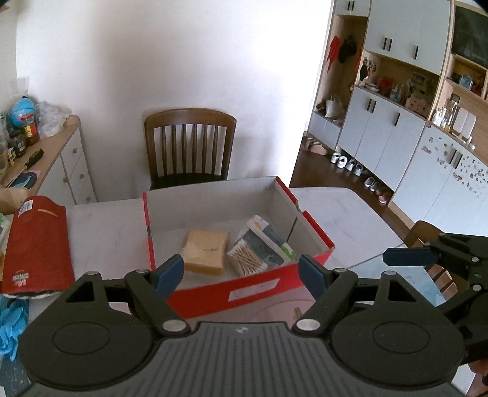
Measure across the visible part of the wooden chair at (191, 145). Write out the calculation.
True size ≈ 44.2 cm
Opposite edges: (146, 151), (233, 141)
Size in pixels = √((233 − 146)² + (151 − 141)²) = 88 px
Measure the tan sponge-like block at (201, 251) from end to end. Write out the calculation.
True size ≈ 7.9 cm
Opposite edges: (181, 248), (225, 255)
Size in pixels = √((225 − 181)² + (255 − 248)²) = 45 px
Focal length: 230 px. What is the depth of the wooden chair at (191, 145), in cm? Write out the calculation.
Distance = focal length × true size ÷ size in pixels = 230 × 44.2 ÷ 88 = 115.5 cm
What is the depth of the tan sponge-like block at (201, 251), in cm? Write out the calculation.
Distance = focal length × true size ÷ size in pixels = 230 × 7.9 ÷ 45 = 40.4 cm
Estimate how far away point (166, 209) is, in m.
0.429
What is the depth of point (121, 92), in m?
0.868
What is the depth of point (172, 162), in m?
1.177
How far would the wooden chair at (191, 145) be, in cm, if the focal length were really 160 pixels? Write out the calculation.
Distance = focal length × true size ÷ size in pixels = 160 × 44.2 ÷ 88 = 80.4 cm
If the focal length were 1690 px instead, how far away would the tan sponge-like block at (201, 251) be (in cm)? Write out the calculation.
Distance = focal length × true size ÷ size in pixels = 1690 × 7.9 ÷ 45 = 296.7 cm
